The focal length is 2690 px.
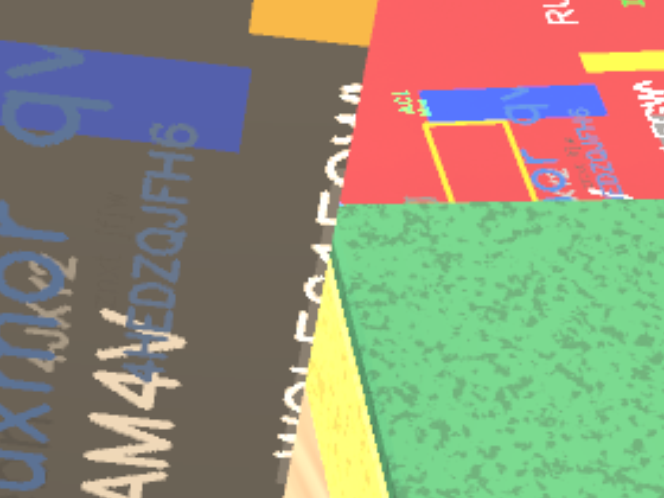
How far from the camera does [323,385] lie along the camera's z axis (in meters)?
0.452

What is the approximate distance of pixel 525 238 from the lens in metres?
0.447

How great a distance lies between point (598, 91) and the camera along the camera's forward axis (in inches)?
20.40

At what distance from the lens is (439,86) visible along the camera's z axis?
51.3cm

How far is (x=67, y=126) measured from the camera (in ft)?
1.073
